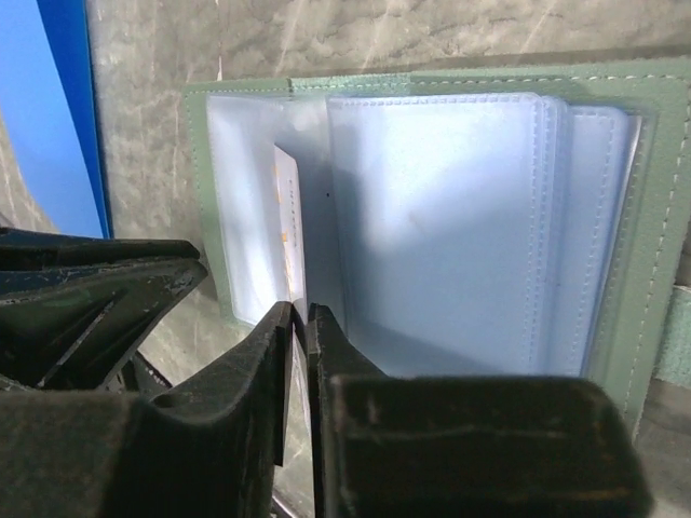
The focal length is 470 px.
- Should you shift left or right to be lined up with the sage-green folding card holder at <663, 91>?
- right
